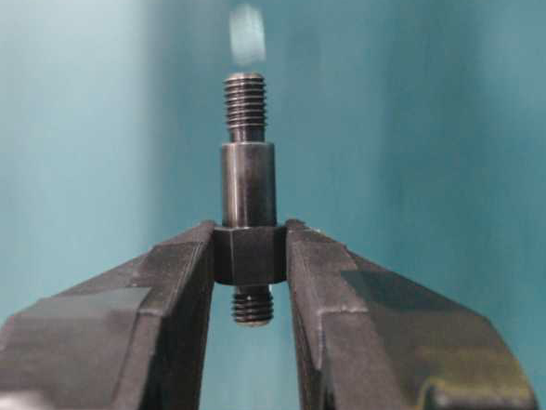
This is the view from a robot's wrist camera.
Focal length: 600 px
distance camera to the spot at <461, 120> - 24.1 centimeters
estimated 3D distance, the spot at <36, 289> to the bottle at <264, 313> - Can't see any bottle
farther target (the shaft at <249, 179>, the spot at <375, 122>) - The spot at <375, 122>
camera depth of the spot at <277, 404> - 22.4 centimeters
